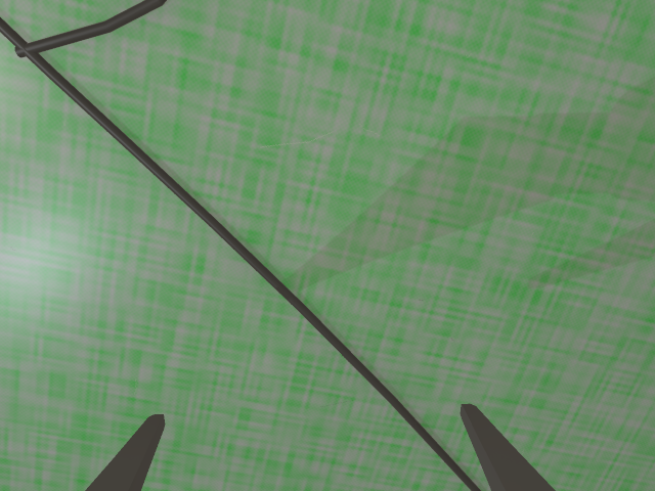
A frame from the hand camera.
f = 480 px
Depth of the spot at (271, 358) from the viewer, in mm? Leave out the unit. 197
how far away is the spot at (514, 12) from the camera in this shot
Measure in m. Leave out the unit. 0.157
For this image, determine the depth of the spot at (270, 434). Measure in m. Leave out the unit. 0.210
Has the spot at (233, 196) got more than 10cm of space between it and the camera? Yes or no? yes
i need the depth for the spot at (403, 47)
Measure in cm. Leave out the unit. 16.0
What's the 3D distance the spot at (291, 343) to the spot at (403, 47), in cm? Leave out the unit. 11.7
